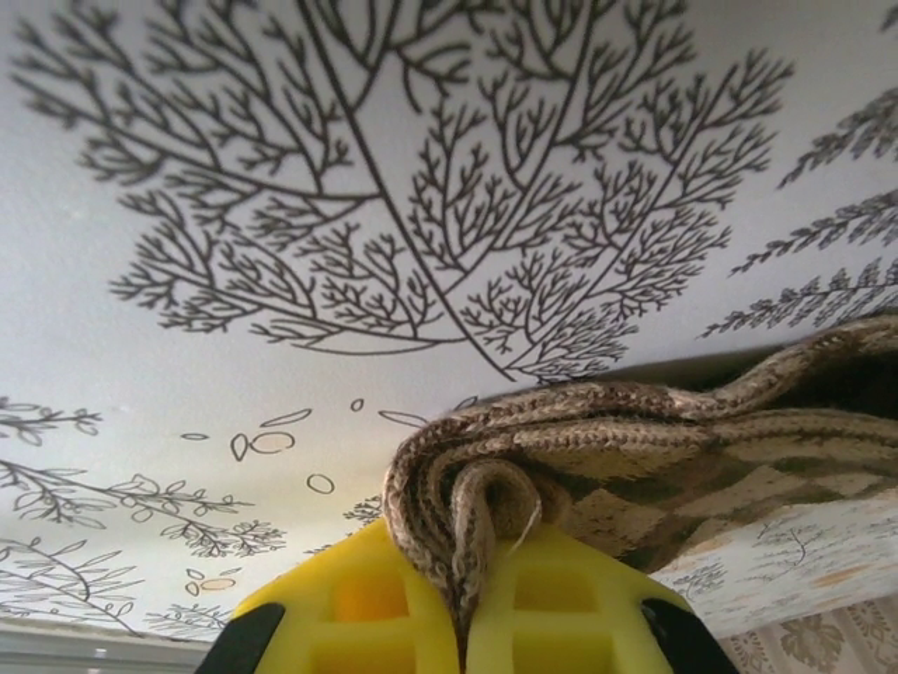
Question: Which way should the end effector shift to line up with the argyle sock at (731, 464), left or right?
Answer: My answer: right.

